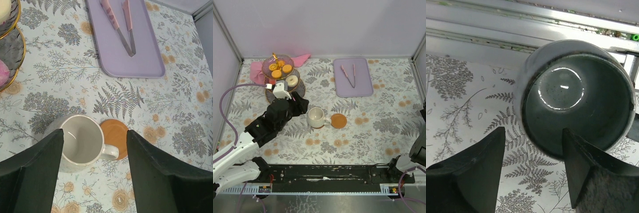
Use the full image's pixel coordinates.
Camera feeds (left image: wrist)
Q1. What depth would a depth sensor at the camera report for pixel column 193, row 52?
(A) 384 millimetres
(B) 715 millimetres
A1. (B)

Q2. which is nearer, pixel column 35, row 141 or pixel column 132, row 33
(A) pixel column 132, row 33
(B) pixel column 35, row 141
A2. (B)

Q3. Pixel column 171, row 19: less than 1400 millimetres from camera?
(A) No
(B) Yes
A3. (B)

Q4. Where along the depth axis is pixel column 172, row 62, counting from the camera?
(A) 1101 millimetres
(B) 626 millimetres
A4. (B)

